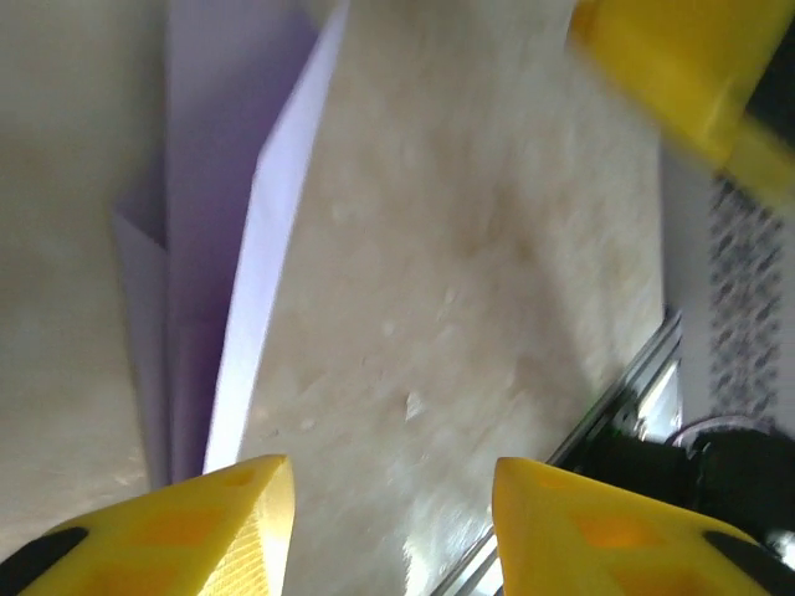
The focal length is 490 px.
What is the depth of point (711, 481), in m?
0.330
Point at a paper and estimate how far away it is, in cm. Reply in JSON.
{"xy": [203, 230], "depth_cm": 14.9}
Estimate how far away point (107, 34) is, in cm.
12.7
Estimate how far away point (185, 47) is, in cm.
14.3
